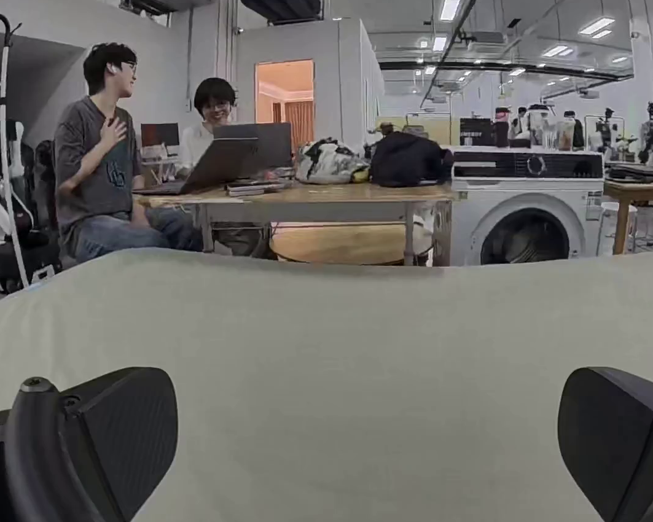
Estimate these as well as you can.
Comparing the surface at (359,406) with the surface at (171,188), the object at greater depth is the surface at (171,188).
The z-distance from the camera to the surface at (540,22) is 5.82 meters.
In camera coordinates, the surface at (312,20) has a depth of 5.21 meters.
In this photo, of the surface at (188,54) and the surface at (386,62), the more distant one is the surface at (386,62).
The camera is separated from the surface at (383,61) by 6.91 meters.
